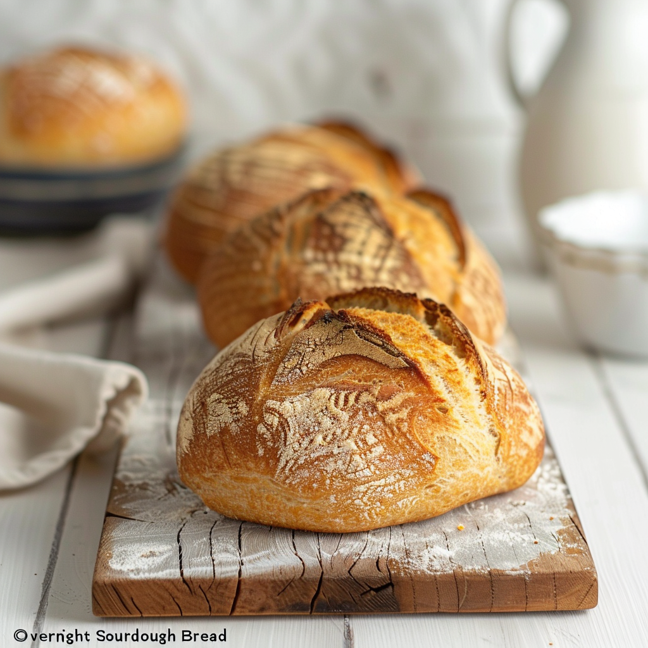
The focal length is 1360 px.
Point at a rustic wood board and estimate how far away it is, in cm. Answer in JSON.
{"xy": [311, 564], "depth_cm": 67.3}
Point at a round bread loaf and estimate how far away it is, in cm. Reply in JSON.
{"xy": [355, 417], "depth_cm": 68.4}
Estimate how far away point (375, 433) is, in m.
0.68
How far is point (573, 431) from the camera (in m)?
0.88
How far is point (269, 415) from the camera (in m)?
0.69
